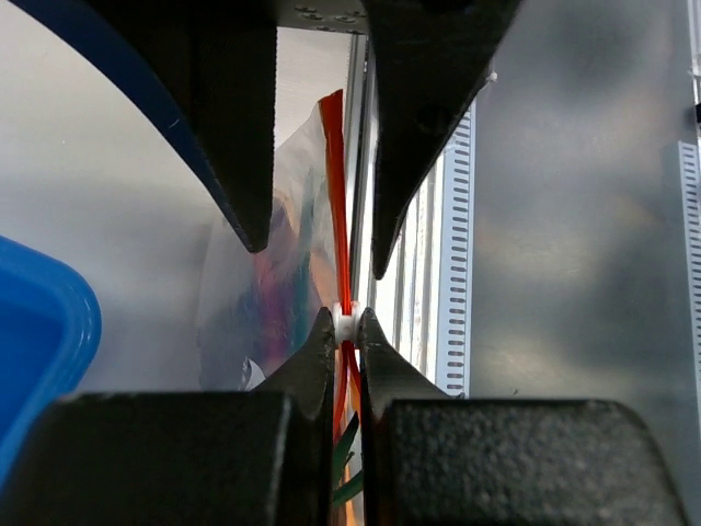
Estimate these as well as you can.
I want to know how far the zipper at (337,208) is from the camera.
Roughly 13.5cm.
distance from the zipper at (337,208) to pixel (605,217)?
Roughly 51.8cm.
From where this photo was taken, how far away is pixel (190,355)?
Roughly 36.6cm.
